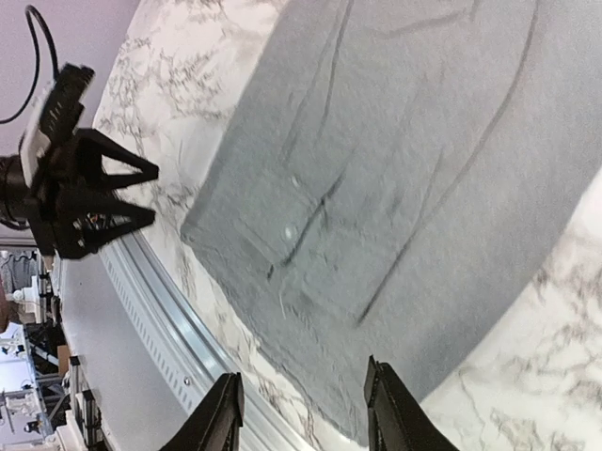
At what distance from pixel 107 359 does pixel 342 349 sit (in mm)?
493

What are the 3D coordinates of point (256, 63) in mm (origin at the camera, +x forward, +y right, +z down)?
(262, -33, -141)

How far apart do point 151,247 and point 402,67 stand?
0.325 m

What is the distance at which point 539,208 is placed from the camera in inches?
5.10

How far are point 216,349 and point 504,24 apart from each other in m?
0.333

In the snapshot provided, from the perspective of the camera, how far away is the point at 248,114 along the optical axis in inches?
10.30

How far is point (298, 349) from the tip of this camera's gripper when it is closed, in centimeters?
13.2

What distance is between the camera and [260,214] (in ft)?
0.818

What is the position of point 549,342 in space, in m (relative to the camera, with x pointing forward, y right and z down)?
(0.121, 0.130, 0.061)

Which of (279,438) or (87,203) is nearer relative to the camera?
(87,203)

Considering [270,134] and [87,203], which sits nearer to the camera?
[87,203]

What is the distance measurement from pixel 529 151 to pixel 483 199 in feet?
0.120

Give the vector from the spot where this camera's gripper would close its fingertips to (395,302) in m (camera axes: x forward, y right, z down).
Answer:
(0.085, 0.058, -0.006)

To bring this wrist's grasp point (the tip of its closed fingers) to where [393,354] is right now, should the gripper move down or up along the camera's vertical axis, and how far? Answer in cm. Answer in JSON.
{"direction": "down", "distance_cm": 2.6}

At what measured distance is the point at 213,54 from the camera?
1.000 ft

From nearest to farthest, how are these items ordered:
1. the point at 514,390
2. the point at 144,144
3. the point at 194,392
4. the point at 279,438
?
the point at 514,390 → the point at 279,438 → the point at 194,392 → the point at 144,144

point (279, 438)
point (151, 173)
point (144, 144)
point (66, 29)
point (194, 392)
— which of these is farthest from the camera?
point (66, 29)

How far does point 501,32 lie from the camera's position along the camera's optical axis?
137 millimetres

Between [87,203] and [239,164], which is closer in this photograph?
[87,203]

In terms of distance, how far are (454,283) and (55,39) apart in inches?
30.01

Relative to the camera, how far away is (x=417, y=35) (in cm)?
16.8

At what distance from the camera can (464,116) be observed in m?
0.155

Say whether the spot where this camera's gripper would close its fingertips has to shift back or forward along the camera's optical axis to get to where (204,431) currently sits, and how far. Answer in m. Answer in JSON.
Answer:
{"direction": "back", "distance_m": 0.032}

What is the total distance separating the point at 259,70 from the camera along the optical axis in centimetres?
25.7

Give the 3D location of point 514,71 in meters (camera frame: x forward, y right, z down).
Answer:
(0.134, 0.120, -0.082)

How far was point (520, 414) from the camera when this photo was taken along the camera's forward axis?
12.4 cm

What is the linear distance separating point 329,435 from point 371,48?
0.884 feet
